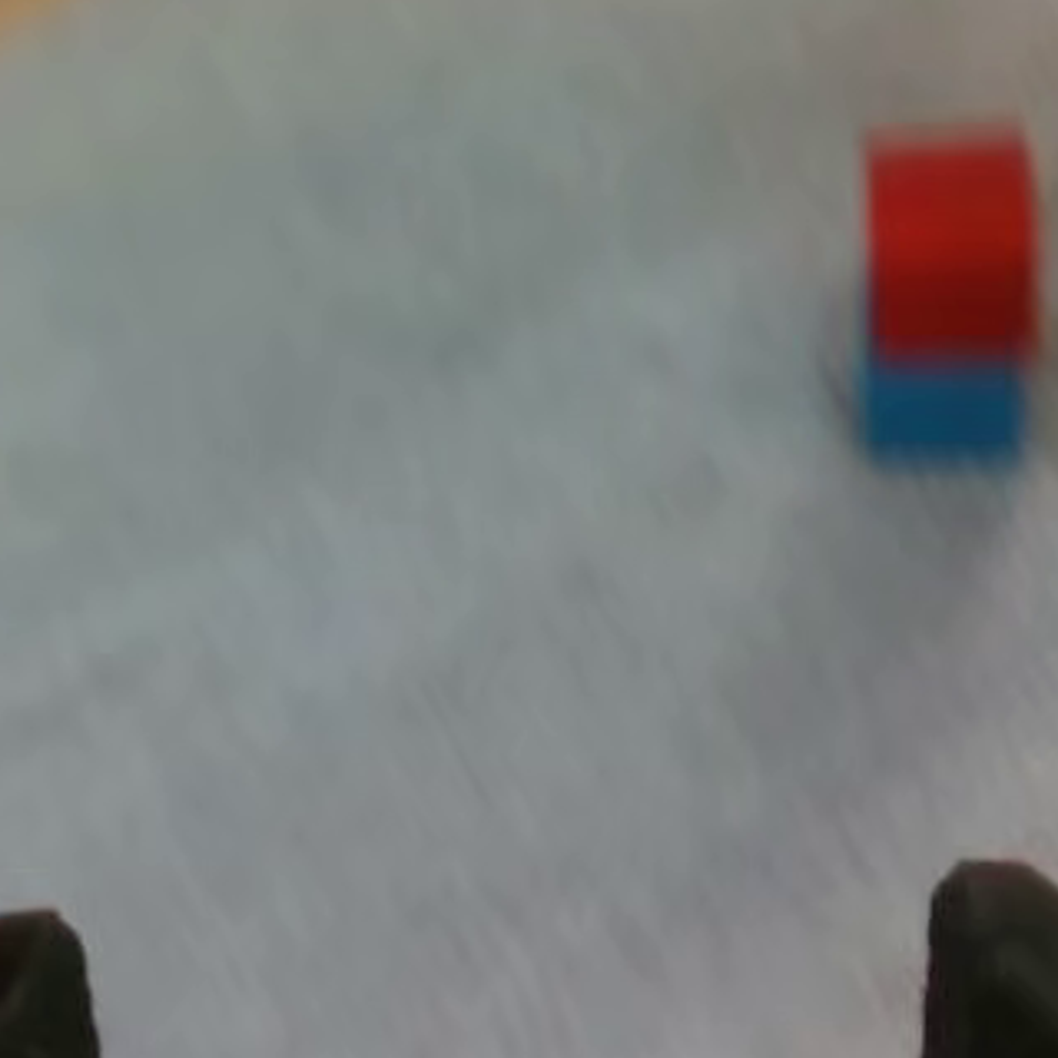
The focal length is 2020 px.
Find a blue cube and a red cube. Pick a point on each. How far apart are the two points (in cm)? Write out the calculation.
Blue cube: at (946, 406), depth: about 51.7 cm
Red cube: at (950, 243), depth: about 48.8 cm
Gap across the image: about 4.0 cm
Depth gap = 51.7 - 48.8 = 2.9 cm
Total distance = sqrt(gap across the image^2 + depth gap^2) = sqrt(4.0^2 + 2.9^2) = 4.9 cm
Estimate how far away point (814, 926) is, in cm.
46.7
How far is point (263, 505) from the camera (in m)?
0.574
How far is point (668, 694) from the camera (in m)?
0.511
